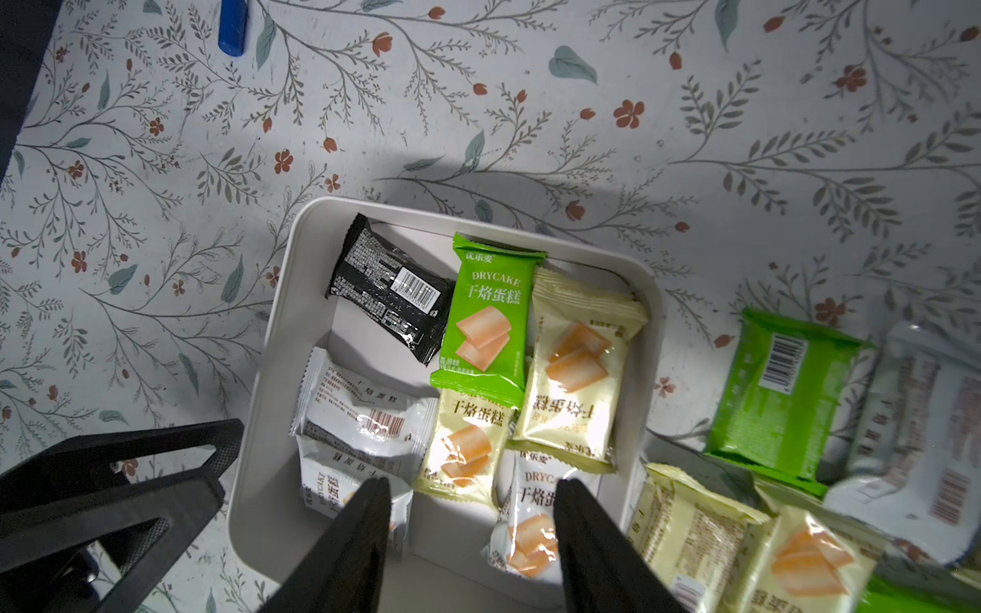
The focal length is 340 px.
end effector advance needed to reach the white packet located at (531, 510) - 55 millimeters
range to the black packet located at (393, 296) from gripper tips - 135 millimeters
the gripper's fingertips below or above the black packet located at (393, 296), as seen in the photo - below
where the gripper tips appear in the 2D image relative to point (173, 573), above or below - above
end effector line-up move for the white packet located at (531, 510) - right 29 millimeters and down 87 millimeters
